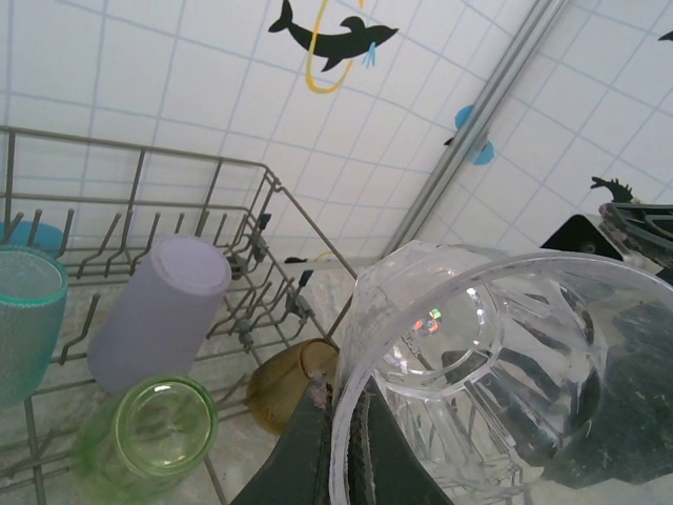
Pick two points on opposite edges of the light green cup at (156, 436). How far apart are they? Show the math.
Actual size: about 10.5 cm
Endpoints: (75, 482), (214, 405)
Size in pixels = sqrt((214 - 75)^2 + (482 - 405)^2) = 159 px
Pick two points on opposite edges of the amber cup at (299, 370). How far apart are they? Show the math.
Actual size: about 9.6 cm
Endpoints: (253, 417), (329, 340)
Size in pixels = sqrt((329 - 253)^2 + (417 - 340)^2) = 108 px
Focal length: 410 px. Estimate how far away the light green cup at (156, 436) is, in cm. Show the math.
Depth = focal length * actual size / size in pixels = 410 * 10.5 / 159 = 27.1 cm
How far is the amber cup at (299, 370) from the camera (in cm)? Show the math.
Depth = focal length * actual size / size in pixels = 410 * 9.6 / 108 = 36.4 cm
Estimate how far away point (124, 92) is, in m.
0.396
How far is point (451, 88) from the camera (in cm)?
65.5
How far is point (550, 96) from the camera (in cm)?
65.0
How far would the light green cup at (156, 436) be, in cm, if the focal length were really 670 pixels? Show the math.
Depth = focal length * actual size / size in pixels = 670 * 10.5 / 159 = 44.2 cm
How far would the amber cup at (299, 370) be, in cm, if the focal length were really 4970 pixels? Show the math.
Depth = focal length * actual size / size in pixels = 4970 * 9.6 / 108 = 441.8 cm
